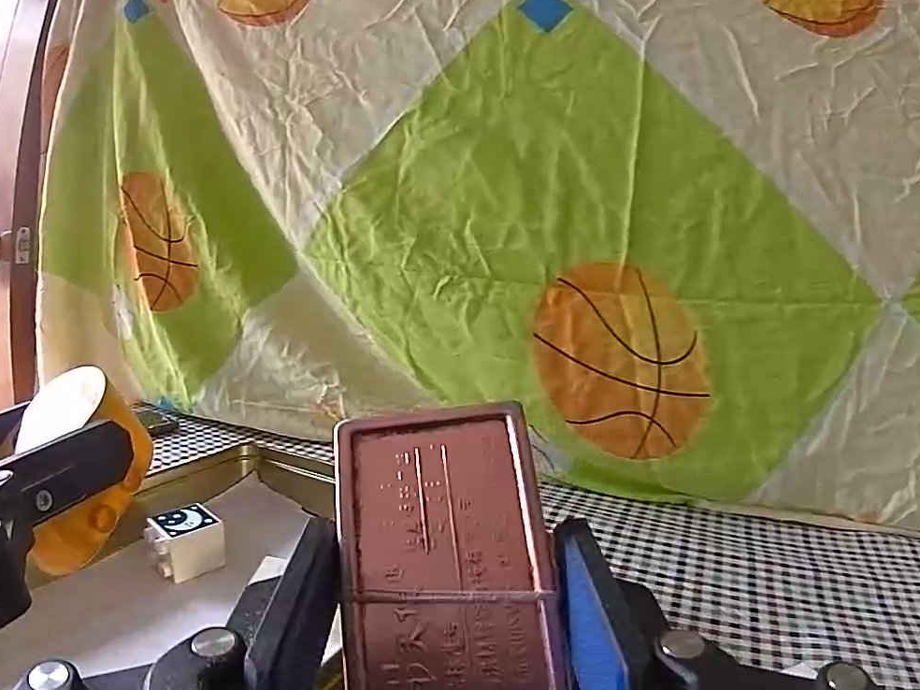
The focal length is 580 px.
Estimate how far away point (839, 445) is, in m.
0.401
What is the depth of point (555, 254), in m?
0.454
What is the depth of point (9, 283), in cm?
64.1
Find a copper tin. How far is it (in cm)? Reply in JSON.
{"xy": [454, 654], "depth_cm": 9.6}
